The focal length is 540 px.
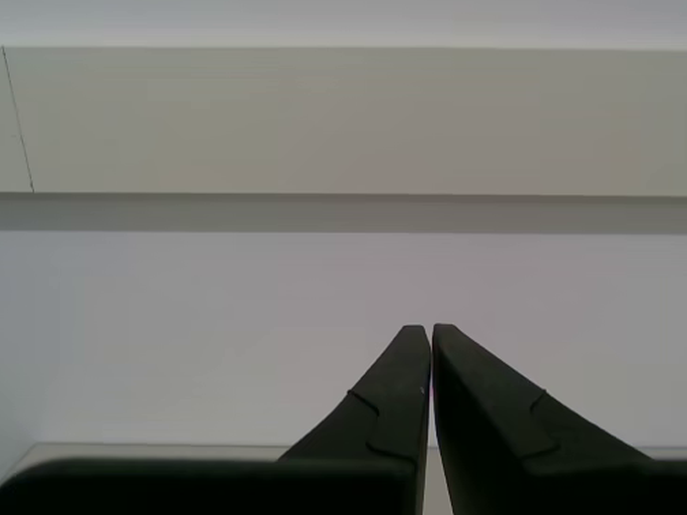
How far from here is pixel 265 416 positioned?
0.586m

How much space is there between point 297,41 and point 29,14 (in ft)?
0.733

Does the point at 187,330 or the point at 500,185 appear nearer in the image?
the point at 500,185

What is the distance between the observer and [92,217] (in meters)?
0.526

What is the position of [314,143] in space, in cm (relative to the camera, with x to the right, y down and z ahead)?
(-2.4, -9.7, 45.7)

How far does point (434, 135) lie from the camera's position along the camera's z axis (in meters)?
0.449

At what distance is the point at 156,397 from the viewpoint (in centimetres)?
58.5

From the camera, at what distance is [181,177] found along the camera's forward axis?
47.6 centimetres

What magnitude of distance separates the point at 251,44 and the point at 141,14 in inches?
3.67

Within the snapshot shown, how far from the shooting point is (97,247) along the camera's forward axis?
0.536 metres

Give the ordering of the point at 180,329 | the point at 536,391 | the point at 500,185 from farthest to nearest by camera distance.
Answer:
the point at 180,329 → the point at 500,185 → the point at 536,391

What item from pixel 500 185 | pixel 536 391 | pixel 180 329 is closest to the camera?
pixel 536 391

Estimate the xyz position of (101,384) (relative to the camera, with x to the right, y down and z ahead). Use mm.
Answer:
(-258, 136, 584)

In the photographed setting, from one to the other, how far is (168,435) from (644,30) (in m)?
0.612

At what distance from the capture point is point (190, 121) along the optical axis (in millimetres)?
458

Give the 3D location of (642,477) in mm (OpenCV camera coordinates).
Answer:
(20, 15, 34)

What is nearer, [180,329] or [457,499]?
[457,499]

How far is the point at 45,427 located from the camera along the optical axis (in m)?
0.604

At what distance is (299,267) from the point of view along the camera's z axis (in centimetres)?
53.0

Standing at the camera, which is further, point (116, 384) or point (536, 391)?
point (116, 384)

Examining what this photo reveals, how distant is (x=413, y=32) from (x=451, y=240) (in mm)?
191

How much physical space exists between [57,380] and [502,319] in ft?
1.553

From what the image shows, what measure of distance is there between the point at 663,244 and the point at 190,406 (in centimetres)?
51.5
